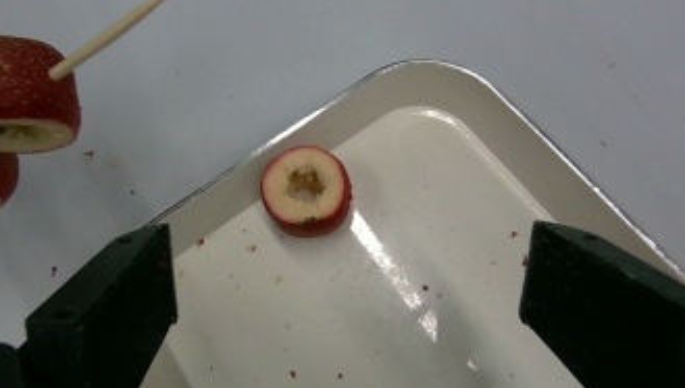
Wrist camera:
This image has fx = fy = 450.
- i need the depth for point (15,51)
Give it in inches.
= 3.9
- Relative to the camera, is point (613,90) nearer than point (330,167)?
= No.
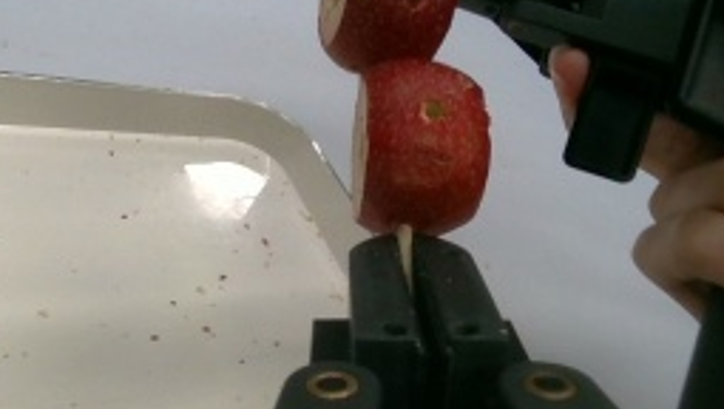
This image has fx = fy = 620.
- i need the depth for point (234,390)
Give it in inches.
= 6.8
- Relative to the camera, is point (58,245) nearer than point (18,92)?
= Yes.
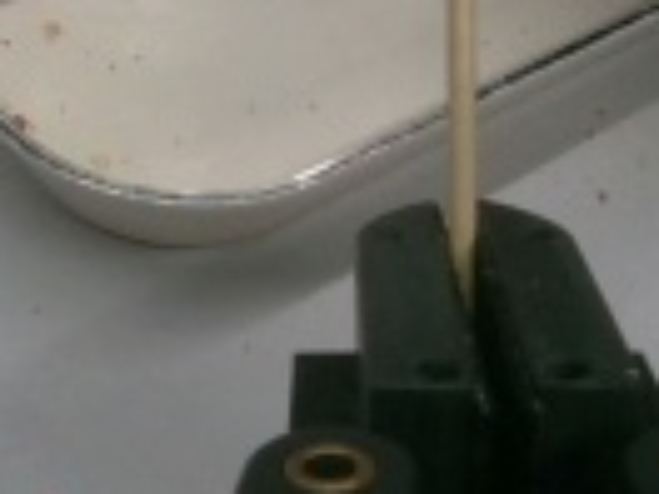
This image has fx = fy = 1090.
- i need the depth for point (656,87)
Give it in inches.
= 7.4
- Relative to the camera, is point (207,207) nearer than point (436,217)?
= No.
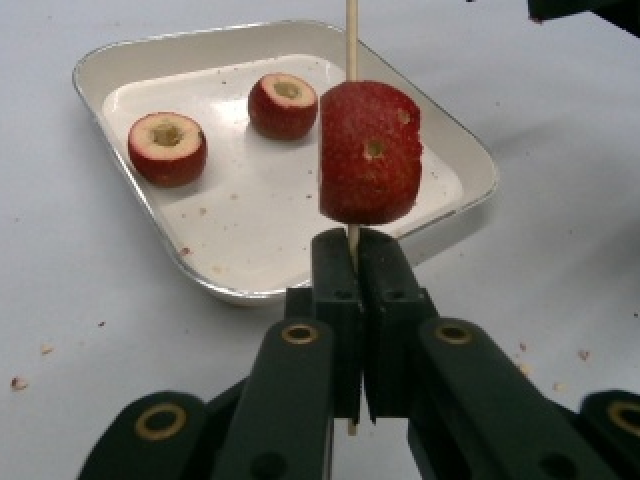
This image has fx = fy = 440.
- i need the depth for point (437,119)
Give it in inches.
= 8.6
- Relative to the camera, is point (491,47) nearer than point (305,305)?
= No.
